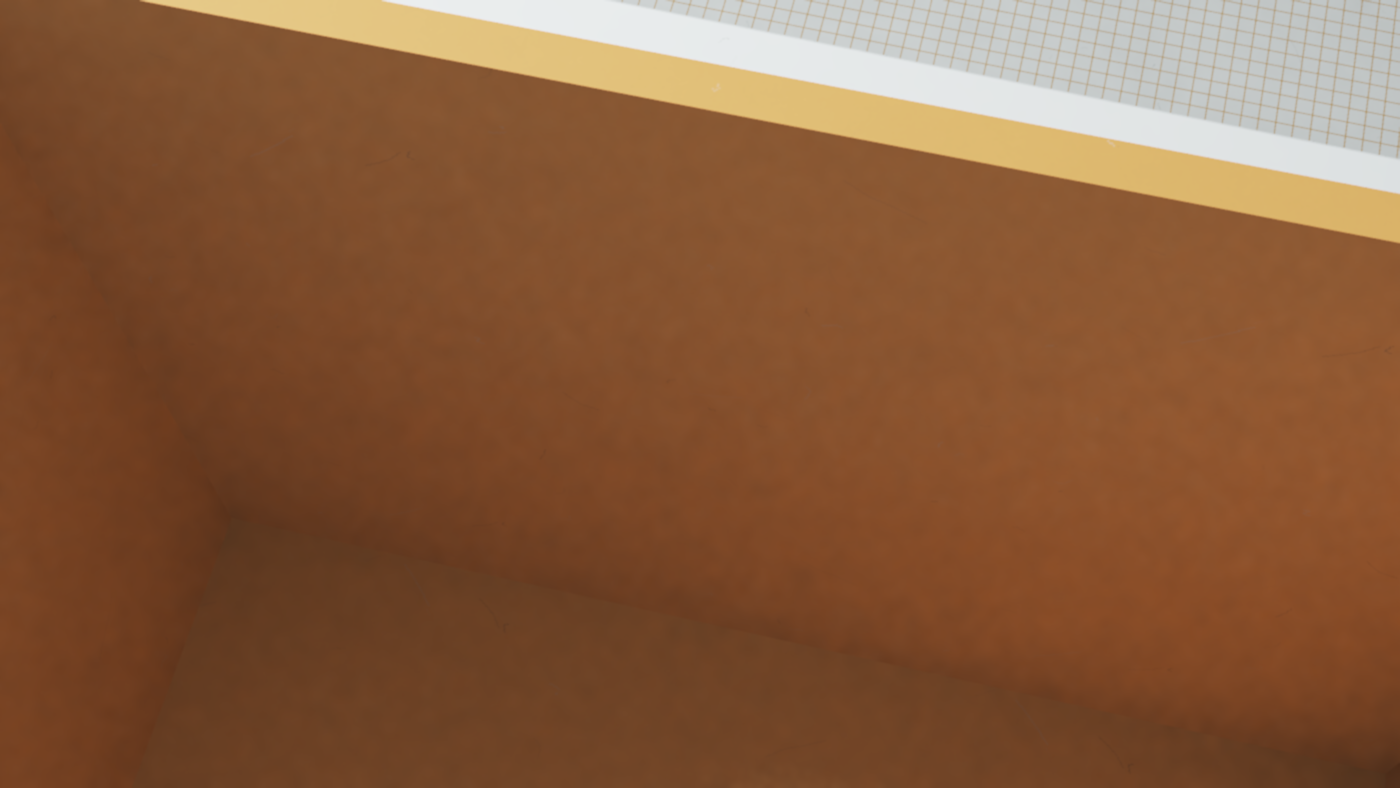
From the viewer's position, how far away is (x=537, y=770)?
0.450 metres

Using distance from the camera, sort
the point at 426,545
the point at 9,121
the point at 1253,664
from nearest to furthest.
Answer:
the point at 9,121 < the point at 1253,664 < the point at 426,545

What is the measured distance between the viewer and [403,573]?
472 mm

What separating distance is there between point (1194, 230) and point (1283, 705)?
0.623ft

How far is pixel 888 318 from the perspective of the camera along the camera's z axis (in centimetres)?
31.2

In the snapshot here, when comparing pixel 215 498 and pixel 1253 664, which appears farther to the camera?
pixel 215 498

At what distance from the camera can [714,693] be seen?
0.458 meters

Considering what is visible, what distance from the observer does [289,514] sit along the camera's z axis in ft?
1.528

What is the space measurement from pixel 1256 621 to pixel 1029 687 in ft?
0.256

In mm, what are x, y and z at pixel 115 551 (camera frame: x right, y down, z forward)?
(-125, 34, 410)

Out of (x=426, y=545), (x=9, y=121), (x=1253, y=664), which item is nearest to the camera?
(x=9, y=121)

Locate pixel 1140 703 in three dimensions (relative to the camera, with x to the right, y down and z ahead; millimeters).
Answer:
(102, 72, 444)

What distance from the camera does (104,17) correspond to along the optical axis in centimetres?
28.6

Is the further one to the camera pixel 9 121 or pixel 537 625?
pixel 537 625

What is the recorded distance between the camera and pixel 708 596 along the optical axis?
1.471ft

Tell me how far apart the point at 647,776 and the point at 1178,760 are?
124mm

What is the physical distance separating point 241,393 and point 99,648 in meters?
0.064

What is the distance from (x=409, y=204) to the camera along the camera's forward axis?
0.315 metres

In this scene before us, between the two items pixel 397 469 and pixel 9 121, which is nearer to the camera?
pixel 9 121

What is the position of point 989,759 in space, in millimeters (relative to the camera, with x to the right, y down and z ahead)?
(68, 86, 450)

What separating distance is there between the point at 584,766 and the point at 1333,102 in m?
1.179

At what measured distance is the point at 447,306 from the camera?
34.5 centimetres

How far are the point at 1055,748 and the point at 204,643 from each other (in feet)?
0.672
